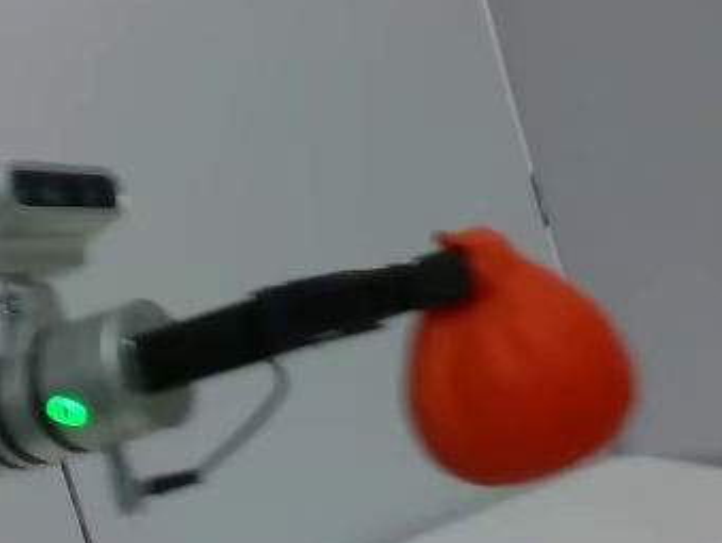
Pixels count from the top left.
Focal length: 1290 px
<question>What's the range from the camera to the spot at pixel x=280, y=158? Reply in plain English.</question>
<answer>The spot at pixel x=280, y=158 appears at a camera distance of 36.2 inches.</answer>
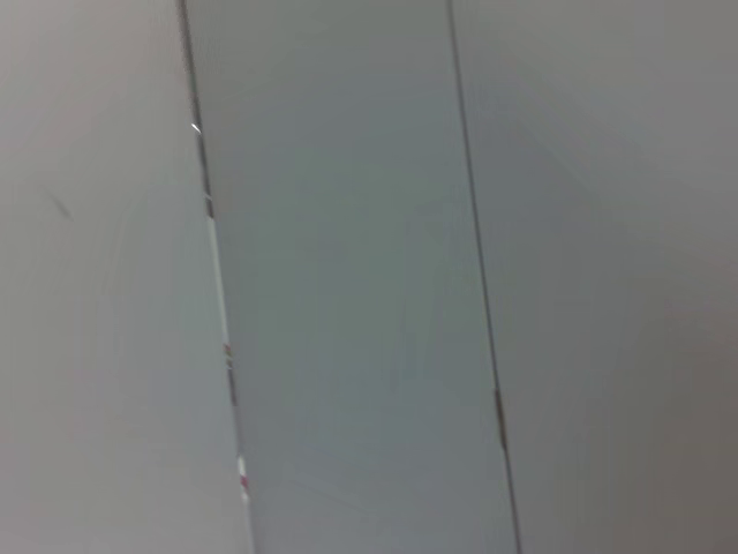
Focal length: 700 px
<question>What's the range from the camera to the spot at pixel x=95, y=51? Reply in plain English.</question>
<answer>The spot at pixel x=95, y=51 appears at a camera distance of 30.4 inches.</answer>
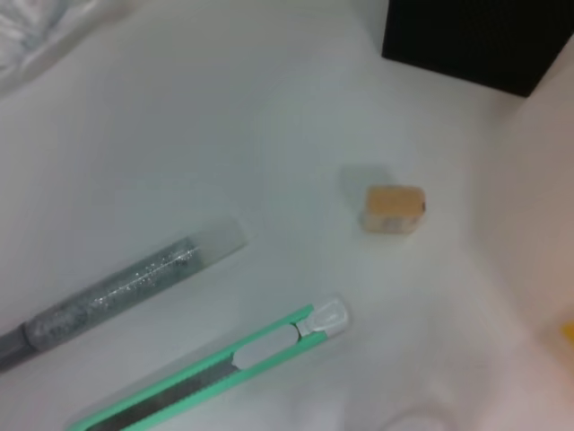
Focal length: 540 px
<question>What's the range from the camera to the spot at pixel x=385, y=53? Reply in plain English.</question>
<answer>The spot at pixel x=385, y=53 appears at a camera distance of 10.2 inches.</answer>
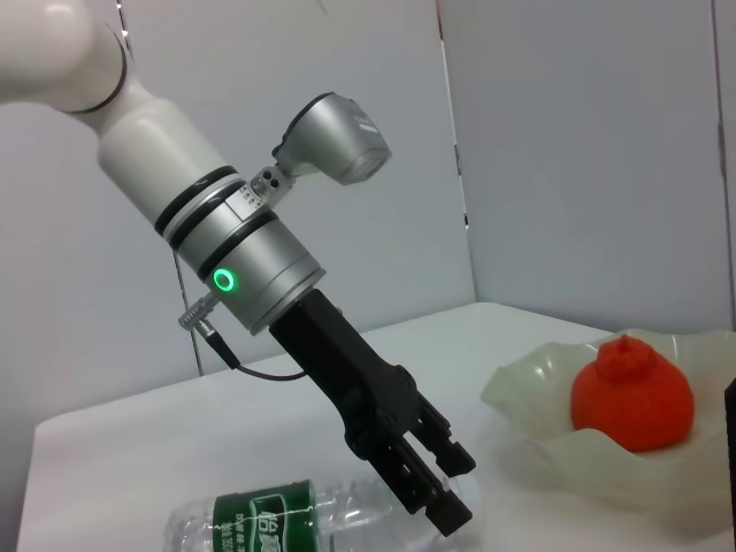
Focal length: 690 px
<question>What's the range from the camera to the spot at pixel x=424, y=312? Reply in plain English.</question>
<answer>The spot at pixel x=424, y=312 appears at a camera distance of 38.6 inches.</answer>
